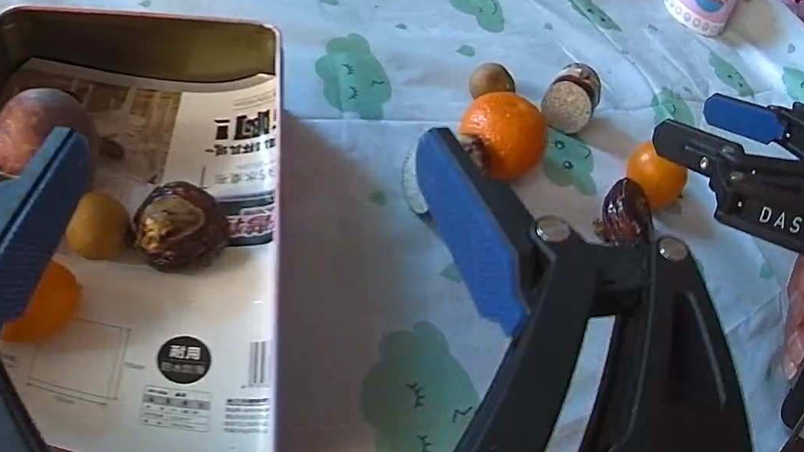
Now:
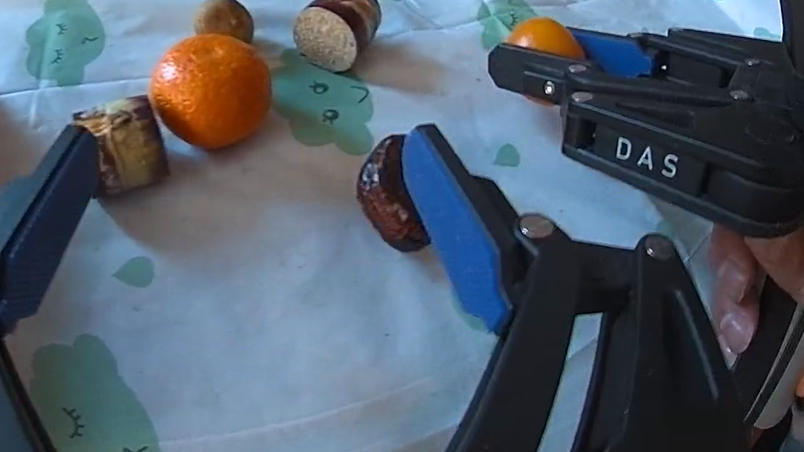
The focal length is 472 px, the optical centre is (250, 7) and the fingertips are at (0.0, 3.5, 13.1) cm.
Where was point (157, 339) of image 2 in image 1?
[477, 321]
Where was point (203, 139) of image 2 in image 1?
[507, 172]
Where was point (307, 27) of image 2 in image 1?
[556, 96]
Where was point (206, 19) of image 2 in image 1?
[487, 80]
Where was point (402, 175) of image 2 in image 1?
[638, 205]
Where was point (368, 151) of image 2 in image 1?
[600, 191]
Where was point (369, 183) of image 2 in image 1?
[615, 209]
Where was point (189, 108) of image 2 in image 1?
[504, 147]
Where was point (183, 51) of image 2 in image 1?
[495, 103]
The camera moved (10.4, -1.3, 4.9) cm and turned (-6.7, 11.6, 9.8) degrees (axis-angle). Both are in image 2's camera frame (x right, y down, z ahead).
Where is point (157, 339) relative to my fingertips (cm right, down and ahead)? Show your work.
In image 1: (477, 321)
Lens distortion: too large to triangulate
Estimated depth ≈ 11.8 cm
Right of the camera ≈ -2.9 cm
Down from the camera ≈ 10.3 cm
Offset = (right, down, depth) - fingertips = (-2.9, 10.3, 11.8) - (0.0, 3.5, 13.1) = (-2.9, 6.8, -1.3) cm
Between the fingers? no
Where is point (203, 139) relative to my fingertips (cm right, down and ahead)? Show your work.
In image 1: (507, 172)
Lens distortion: too large to triangulate
Estimated depth ≈ 16.6 cm
Right of the camera ≈ -1.7 cm
Down from the camera ≈ 4.8 cm
Offset = (right, down, depth) - fingertips = (-1.7, 4.8, 16.6) - (0.0, 3.5, 13.1) = (-1.7, 1.3, 3.5) cm
Between the fingers? no
